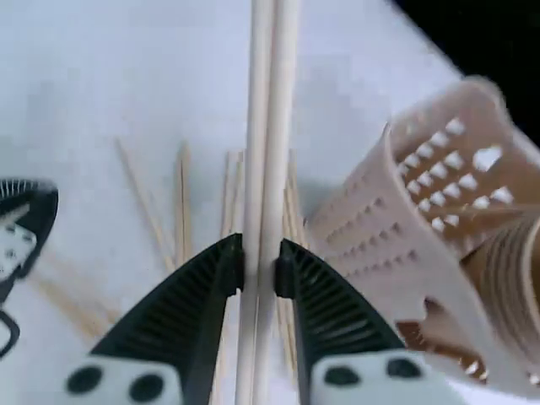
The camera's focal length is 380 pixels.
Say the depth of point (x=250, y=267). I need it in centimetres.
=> 13.5 cm
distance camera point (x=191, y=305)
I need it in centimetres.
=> 9.9 cm
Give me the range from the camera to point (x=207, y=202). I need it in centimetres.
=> 31.8 cm
